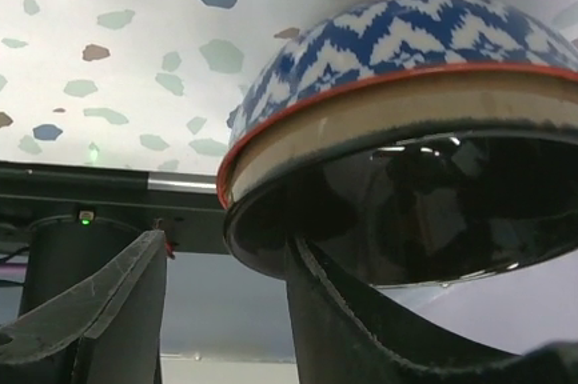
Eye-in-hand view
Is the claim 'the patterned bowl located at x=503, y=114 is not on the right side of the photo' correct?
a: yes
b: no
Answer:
b
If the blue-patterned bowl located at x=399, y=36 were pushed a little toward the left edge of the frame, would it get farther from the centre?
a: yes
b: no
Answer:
b
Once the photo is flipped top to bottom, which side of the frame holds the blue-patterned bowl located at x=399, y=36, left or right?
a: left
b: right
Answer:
b
